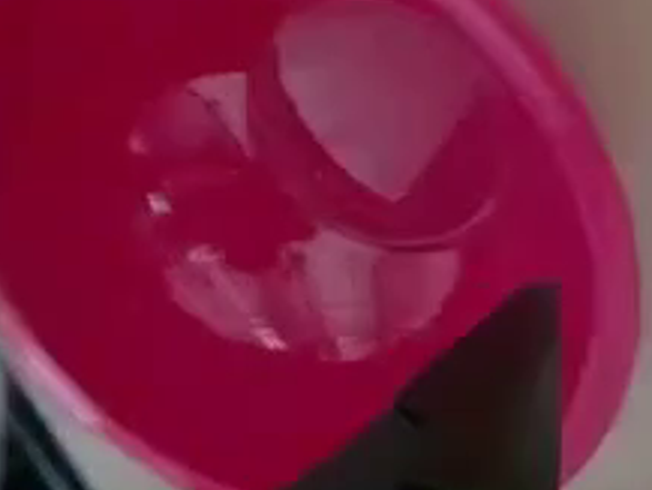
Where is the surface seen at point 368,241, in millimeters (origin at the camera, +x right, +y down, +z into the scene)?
(10, -1, 217)

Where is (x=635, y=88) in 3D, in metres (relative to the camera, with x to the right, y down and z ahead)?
(0.061, -0.031, 0.185)

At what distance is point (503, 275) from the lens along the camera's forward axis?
7.80 inches

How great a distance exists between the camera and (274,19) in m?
0.202

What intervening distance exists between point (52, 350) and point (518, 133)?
9.9 centimetres

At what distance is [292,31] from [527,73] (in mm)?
90

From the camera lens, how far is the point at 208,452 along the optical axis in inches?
8.09

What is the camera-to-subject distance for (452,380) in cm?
7.9

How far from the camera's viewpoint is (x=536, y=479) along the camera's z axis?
0.077 meters

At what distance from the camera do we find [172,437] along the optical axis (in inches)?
8.12

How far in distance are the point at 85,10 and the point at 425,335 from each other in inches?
3.58

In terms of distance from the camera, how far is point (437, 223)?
209 mm

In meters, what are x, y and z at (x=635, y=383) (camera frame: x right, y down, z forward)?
(0.071, 0.032, 0.218)

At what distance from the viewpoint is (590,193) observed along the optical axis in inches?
5.11

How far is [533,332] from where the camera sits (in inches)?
3.46

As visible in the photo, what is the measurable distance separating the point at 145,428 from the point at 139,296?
27 millimetres
